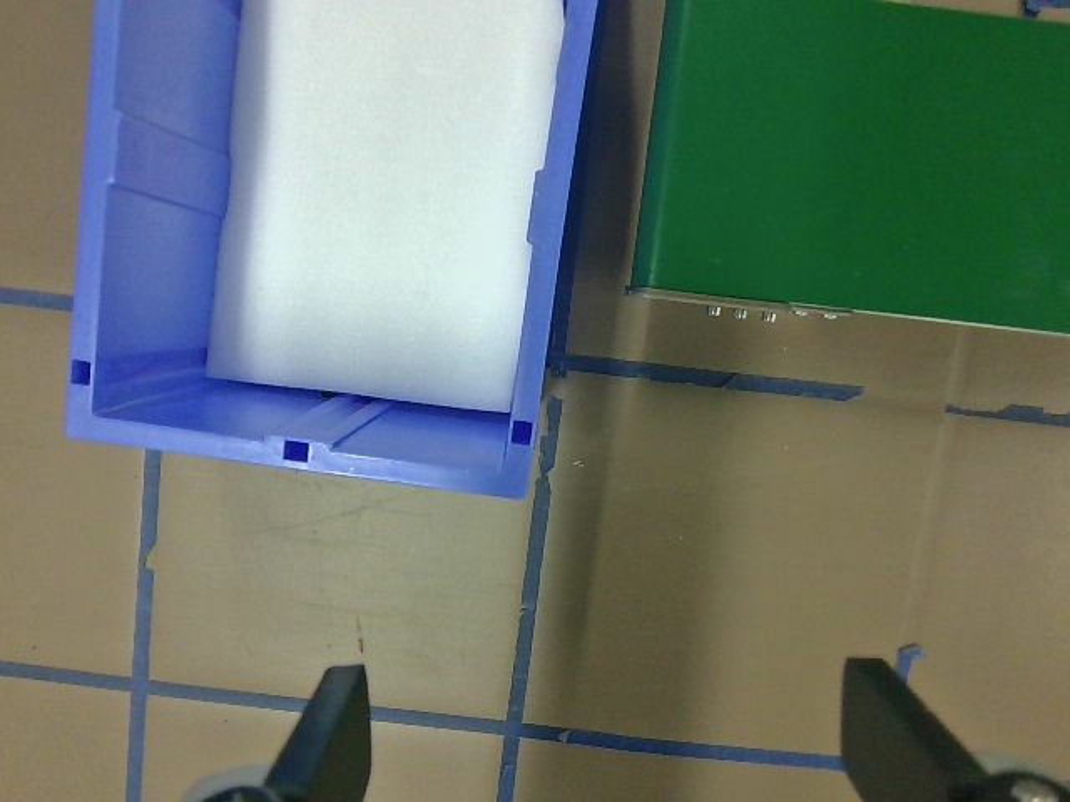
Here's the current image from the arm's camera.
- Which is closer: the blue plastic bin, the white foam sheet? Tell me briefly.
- The blue plastic bin is closer.
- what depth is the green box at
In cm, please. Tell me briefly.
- 37.9 centimeters from the camera.
